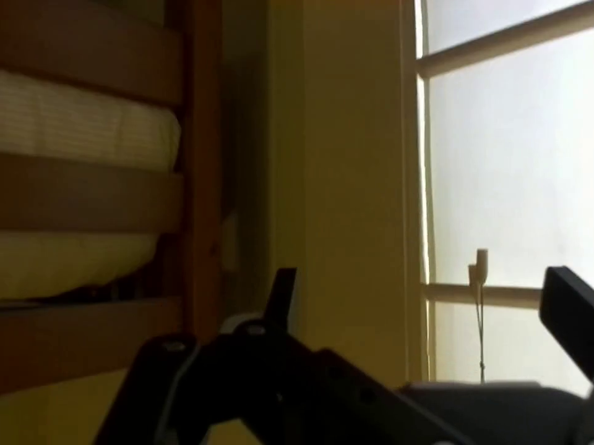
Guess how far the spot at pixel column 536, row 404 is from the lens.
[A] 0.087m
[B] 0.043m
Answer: [A] 0.087m
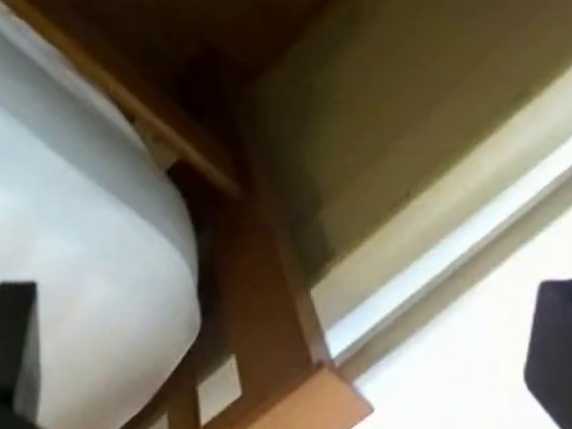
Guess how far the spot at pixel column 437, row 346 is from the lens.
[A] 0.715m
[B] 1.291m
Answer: [A] 0.715m
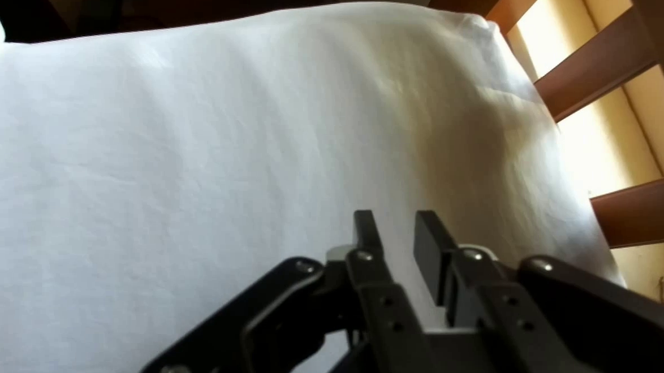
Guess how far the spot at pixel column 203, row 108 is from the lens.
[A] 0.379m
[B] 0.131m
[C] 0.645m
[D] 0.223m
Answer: [D] 0.223m
